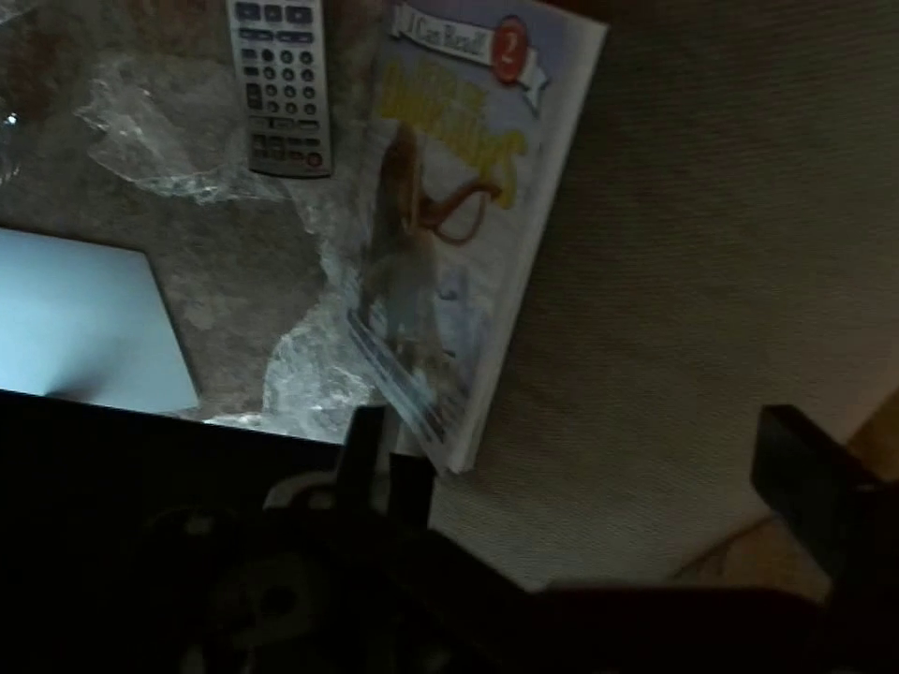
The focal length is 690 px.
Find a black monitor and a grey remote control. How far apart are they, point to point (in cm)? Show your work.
Black monitor: at (30, 524), depth ≈ 36.8 cm
Grey remote control: at (283, 94), depth ≈ 39.1 cm
Gap across the image ≈ 27.2 cm
Depth gap = 39.1 - 36.8 = 2.3 cm
Straight-line distance = √(gap across the image² + depth gap²) = √(27.2² + 2.3²) = 27.3 cm
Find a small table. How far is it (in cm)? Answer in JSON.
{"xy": [245, 248], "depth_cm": 46.4}
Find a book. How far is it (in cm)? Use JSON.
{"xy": [461, 225], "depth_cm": 32.7}
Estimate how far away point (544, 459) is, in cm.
35.5
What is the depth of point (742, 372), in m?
0.31
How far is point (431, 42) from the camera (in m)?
0.33
